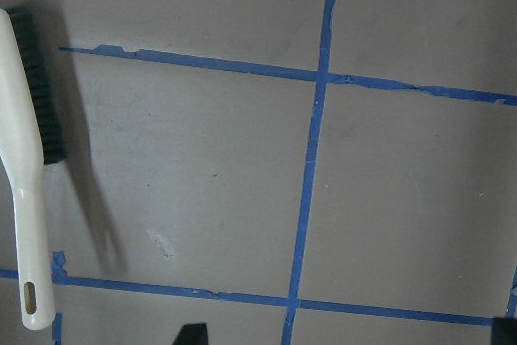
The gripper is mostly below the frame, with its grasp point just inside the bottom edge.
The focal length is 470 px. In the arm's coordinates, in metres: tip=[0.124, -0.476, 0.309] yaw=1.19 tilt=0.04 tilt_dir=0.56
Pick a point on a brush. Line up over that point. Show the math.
Brush: pixel (25, 127)
Spot straight below the gripper: (314, 179)
Error right in the image ~ -0.252 m
Error up in the image ~ 0.063 m
Image right, in the arm's axes = (cos(yaw), sin(yaw)) = (cos(1.19), sin(1.19)) = (0.372, 0.928)
Image up, in the arm's axes = (-sin(yaw), cos(yaw)) = (-0.928, 0.372)
Move = error right * image right + error up * image up = -0.252 * (0.372, 0.928) + 0.063 * (-0.928, 0.372) = (-0.152, -0.210) m
Target = tip + move = (0.124, -0.476) + (-0.152, -0.210) = (-0.028, -0.686) m
Length of the move = sqrt((-0.152)**2 + (-0.210)**2) = 0.259 m
Already lined up (within 0.02 m)? 0.259 >= 0.02, so no
